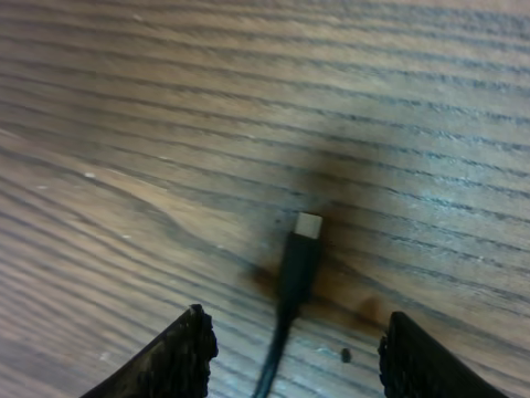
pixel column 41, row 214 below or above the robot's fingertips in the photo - Above.
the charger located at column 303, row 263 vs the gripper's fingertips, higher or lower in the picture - Higher.
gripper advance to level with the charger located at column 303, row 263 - 2.7 centimetres.
